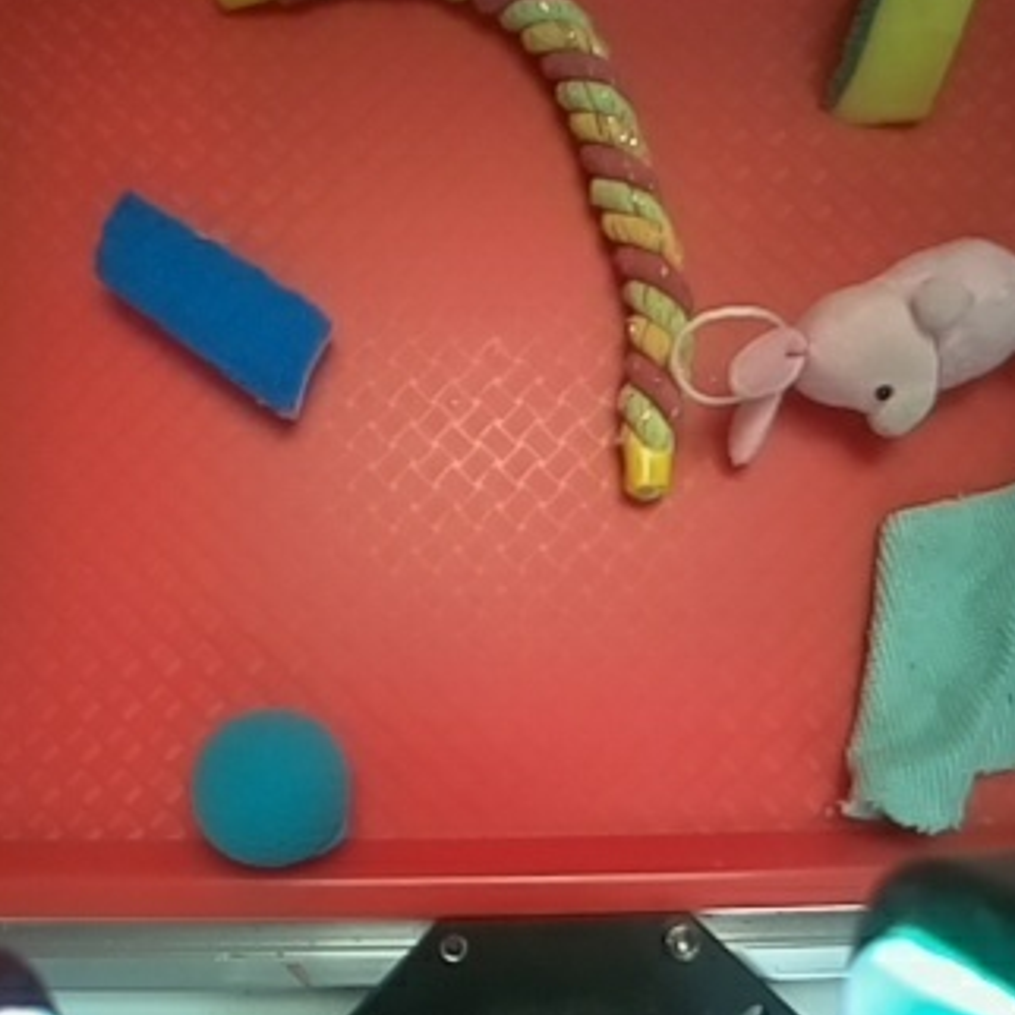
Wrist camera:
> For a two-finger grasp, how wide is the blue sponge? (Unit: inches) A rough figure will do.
1 inch.
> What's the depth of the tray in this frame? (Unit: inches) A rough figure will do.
11 inches.
